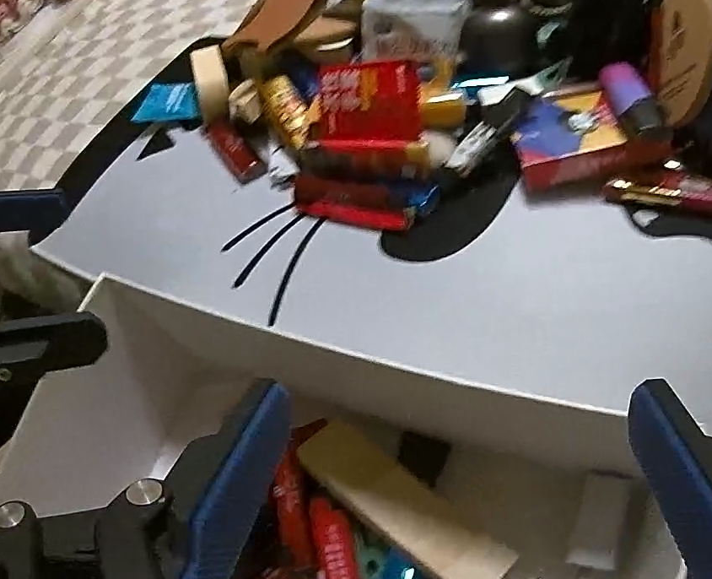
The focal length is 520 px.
Compute the depth of the point at (623, 506) in camera coordinates. In inches, please. Leave out the unit.

8.0

Which is farther away in this picture, the point at (66, 462) or the point at (668, 501)?

point at (66, 462)

does the point at (317, 198) sit closer to the lens than the point at (627, 533) does
(Y/N)

N

How far is it from the point at (627, 533) over to the point at (623, 506)? In inches, please. Leave out the unit.

0.5

